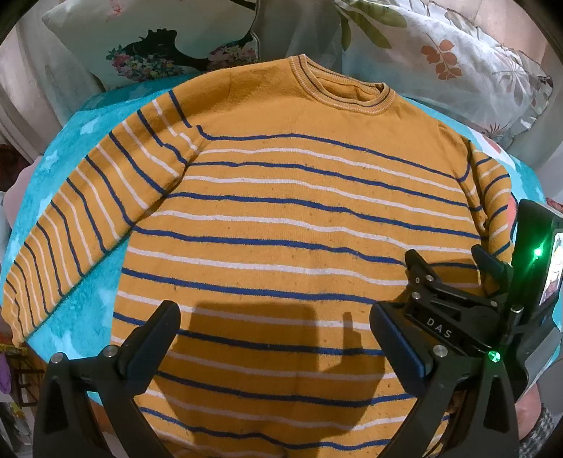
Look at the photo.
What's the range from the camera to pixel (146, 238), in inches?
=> Roughly 6.9 inches.
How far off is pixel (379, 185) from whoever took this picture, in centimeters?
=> Roughly 21.0 centimeters.
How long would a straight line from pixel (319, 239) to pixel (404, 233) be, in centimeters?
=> Roughly 8.6 centimeters.
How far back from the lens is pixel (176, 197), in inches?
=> Roughly 7.6 inches.
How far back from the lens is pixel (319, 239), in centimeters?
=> Roughly 18.1 centimeters.
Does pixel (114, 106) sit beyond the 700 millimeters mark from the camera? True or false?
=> False.
